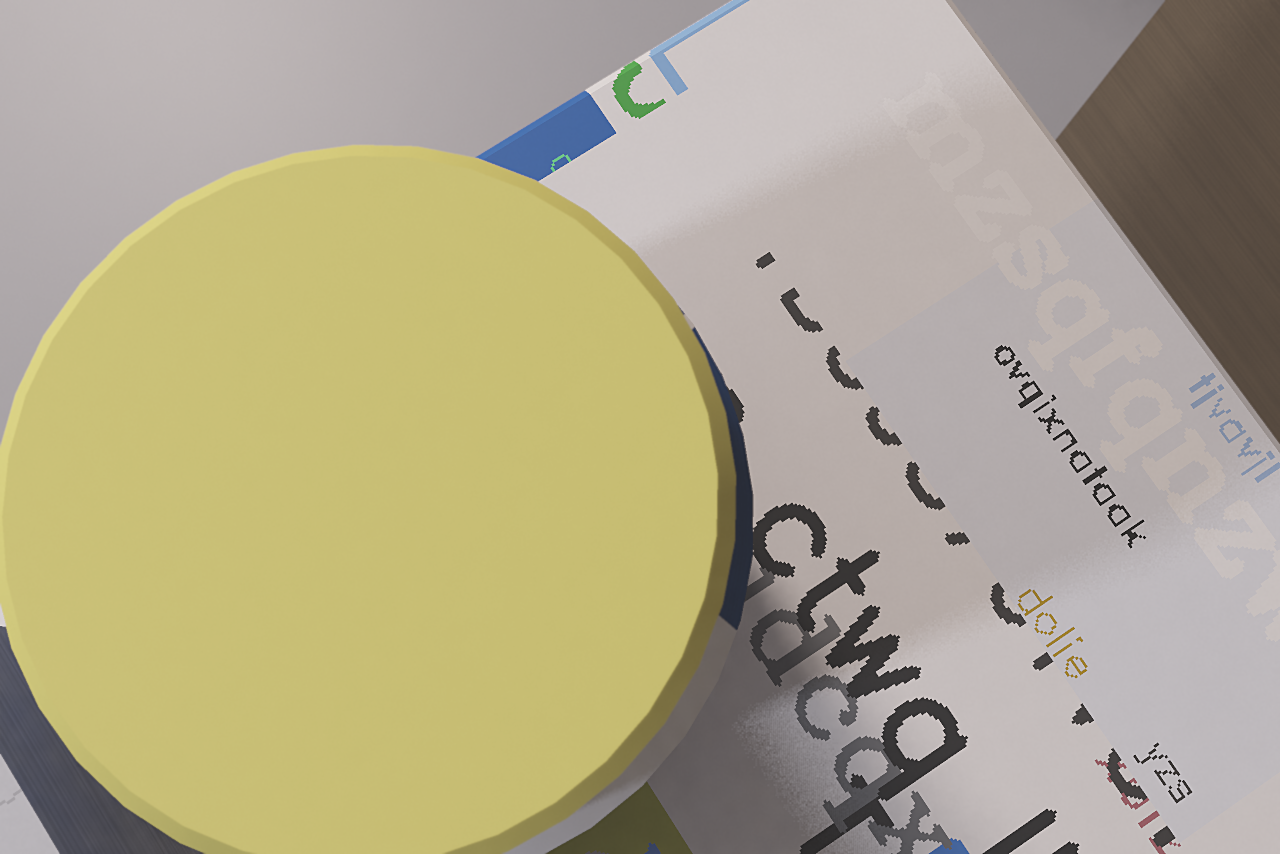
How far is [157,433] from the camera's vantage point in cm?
14.3

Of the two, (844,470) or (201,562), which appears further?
(844,470)

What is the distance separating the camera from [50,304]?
95.6cm

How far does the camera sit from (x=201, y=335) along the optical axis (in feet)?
0.475

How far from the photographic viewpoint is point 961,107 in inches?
10.58

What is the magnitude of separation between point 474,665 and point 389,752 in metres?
0.012

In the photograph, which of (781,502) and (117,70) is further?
(117,70)

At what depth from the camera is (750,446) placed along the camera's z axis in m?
0.257

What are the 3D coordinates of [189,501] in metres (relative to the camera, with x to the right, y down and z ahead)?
(-0.045, 0.008, 0.142)

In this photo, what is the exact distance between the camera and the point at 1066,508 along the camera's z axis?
0.839ft

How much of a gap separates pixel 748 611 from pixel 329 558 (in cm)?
12.4

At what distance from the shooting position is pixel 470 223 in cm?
14.7

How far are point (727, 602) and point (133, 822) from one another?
3.87 inches

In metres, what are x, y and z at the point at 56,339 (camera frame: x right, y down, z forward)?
(-0.060, -0.009, 0.145)

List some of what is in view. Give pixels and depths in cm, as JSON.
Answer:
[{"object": "jar", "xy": [373, 513], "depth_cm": 14.2}]

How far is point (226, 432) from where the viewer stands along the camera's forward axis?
14.3 centimetres

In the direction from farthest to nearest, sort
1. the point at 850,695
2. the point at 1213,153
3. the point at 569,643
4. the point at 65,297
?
the point at 65,297 > the point at 1213,153 > the point at 850,695 > the point at 569,643
